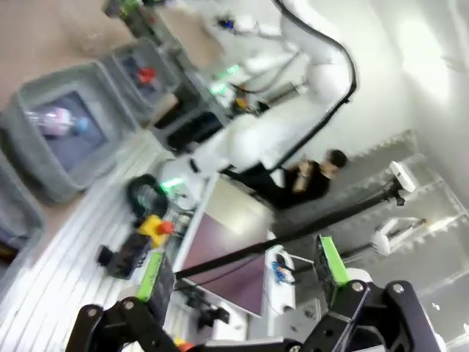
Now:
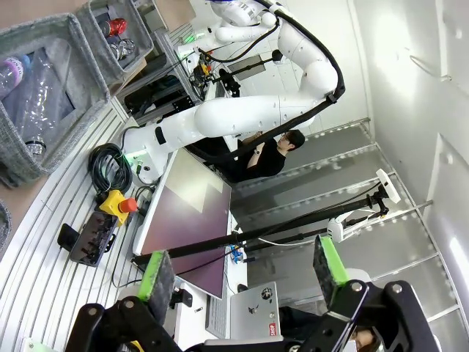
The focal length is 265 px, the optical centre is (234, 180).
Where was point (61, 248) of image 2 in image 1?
[98, 266]
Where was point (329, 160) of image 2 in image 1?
[375, 178]
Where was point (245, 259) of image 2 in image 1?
[292, 282]
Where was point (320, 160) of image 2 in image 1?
[367, 179]
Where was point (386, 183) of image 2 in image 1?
[399, 174]
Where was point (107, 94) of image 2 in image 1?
[135, 126]
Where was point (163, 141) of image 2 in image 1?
[198, 169]
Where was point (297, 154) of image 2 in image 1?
[344, 175]
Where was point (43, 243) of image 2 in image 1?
[80, 261]
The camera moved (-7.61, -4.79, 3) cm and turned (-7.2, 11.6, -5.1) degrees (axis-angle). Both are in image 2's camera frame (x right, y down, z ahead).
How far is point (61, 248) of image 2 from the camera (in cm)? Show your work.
Match in image 1: (98, 266)
Lens distortion: too large to triangulate
Depth by eye ≈ 51.1 cm
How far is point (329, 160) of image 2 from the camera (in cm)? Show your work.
Match in image 1: (375, 178)
Lens distortion: too large to triangulate
Depth by eye ≈ 358.8 cm
